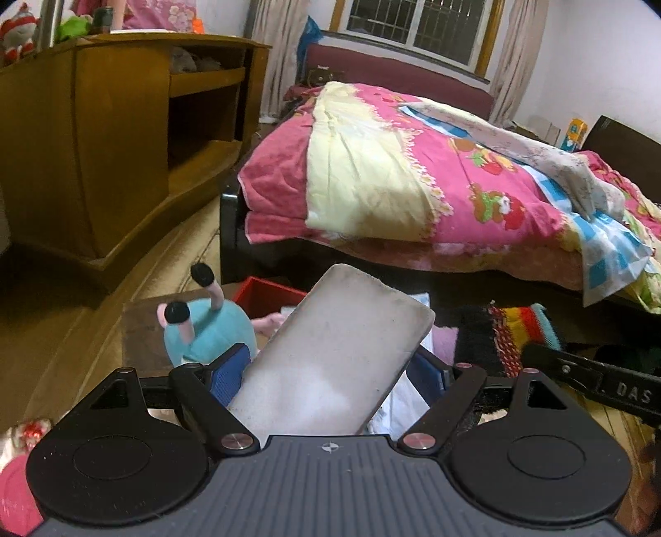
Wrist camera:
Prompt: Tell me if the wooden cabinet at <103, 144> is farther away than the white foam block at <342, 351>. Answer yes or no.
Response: Yes

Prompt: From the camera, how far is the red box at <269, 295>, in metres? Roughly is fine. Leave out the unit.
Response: 0.37

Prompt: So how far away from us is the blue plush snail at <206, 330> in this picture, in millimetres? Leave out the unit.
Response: 211

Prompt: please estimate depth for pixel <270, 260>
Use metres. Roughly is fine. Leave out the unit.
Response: 0.48

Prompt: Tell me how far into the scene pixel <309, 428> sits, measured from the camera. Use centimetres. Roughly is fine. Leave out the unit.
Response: 11

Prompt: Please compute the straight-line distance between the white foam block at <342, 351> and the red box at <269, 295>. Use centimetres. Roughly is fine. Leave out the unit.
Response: 26

